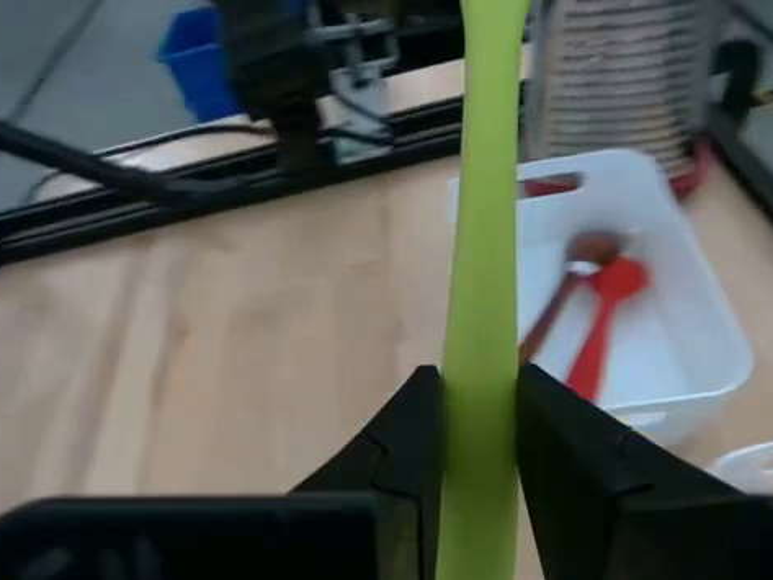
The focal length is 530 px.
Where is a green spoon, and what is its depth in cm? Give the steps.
Pixel: (479, 360)
Edges: (450, 293), (515, 295)
Span in the image = sqrt((515 - 450)^2 + (295 - 293)^2) = 65 px
Real span ≈ 1.2 cm
Depth = focal length * real span / span in the image = 530 * 1.2 / 65 = 9.8 cm
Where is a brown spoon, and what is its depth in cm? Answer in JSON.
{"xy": [595, 245], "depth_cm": 39.3}
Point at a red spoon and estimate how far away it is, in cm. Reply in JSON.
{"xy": [618, 283], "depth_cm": 36.4}
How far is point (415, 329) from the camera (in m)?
0.406
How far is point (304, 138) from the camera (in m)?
0.514
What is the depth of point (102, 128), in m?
2.223
